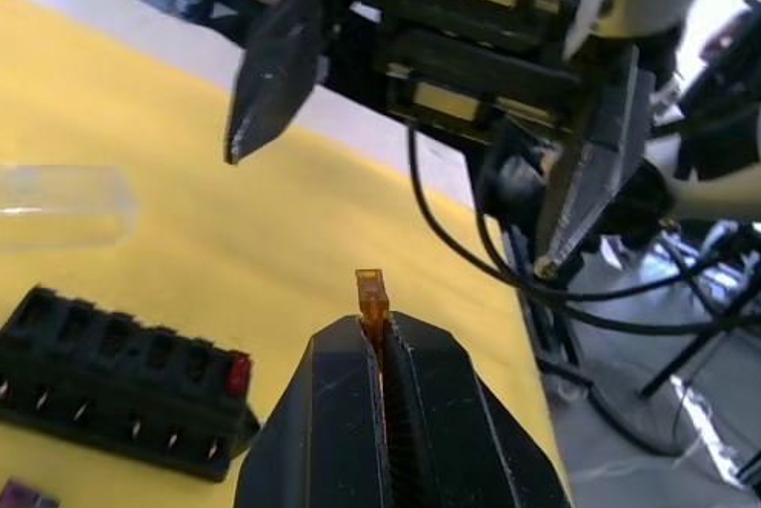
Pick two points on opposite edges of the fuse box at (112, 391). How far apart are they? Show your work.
Actual size ~ 4.9 cm
Edge pixels: (96, 449), (135, 317)
Size in the image = sqrt((135 - 96)**2 + (449 - 317)**2) = 138 px
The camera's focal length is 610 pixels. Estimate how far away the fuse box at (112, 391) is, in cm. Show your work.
Distance = focal length * actual size / size in the image = 610 * 4.9 / 138 = 21.7 cm
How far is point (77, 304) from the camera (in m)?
0.224
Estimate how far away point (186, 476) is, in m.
0.223
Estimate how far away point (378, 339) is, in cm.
9.1
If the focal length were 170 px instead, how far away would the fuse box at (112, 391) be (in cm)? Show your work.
Distance = focal length * actual size / size in the image = 170 * 4.9 / 138 = 6.0 cm
